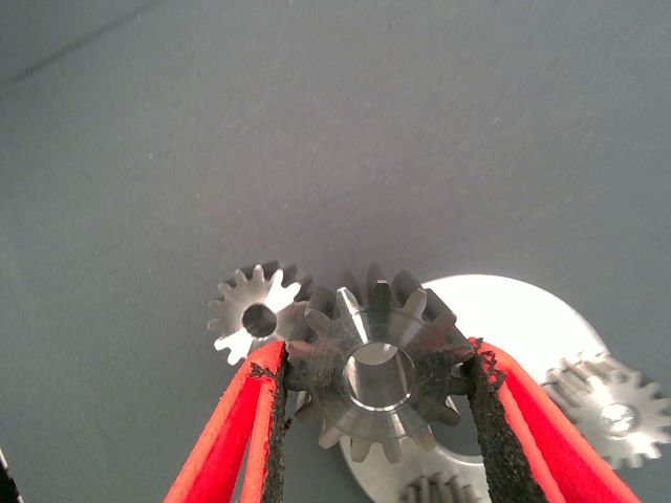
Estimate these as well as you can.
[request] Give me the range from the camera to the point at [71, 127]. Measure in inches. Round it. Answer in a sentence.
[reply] The camera is separated from the point at [71, 127] by 9 inches.
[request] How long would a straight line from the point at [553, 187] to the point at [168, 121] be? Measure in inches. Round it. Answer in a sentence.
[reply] A string stretched from the point at [553, 187] to the point at [168, 121] would measure 8 inches.
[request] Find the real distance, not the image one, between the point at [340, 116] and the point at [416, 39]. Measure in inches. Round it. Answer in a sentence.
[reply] The vector from the point at [340, 116] to the point at [416, 39] has a length of 2 inches.
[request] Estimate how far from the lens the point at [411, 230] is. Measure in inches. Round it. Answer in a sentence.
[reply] The z-distance from the camera to the point at [411, 230] is 8 inches.
